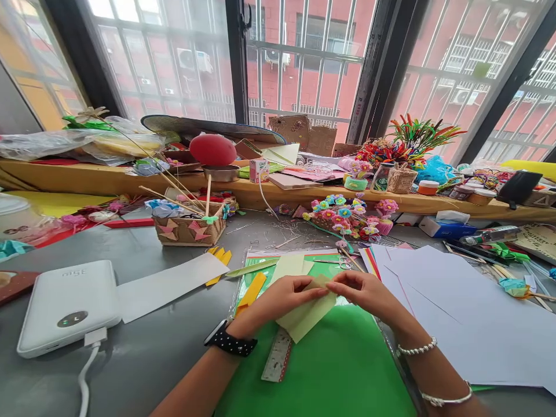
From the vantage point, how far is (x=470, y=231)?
18.47 inches

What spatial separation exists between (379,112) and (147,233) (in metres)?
1.181

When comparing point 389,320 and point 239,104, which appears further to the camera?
point 239,104

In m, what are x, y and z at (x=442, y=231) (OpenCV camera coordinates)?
(0.519, 0.099, 0.475)

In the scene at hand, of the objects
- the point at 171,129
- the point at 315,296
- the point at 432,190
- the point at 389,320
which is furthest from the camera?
the point at 171,129

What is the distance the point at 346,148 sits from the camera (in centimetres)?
88.2

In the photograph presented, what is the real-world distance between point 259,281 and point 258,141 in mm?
882

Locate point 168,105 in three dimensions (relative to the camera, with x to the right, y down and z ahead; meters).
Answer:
(-0.590, -0.782, 1.224)

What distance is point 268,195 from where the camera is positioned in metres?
0.572

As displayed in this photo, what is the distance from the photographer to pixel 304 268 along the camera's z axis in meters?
0.376

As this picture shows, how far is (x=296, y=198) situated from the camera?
0.580 meters

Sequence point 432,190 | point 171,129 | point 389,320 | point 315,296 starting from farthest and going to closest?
1. point 171,129
2. point 432,190
3. point 315,296
4. point 389,320

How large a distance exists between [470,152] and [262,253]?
1431 millimetres

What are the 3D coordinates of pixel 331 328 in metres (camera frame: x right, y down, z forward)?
(0.080, 0.237, 0.265)

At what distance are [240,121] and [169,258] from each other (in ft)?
3.262

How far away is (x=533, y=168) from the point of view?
71.6cm

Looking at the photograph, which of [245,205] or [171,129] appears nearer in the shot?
[245,205]

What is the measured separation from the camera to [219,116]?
1.161 m

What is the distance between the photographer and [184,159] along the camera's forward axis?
2.366 feet

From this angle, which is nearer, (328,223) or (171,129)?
(328,223)

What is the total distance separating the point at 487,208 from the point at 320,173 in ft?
2.032

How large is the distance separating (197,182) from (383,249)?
1.888 feet

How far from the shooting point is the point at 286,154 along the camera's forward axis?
2.908 feet
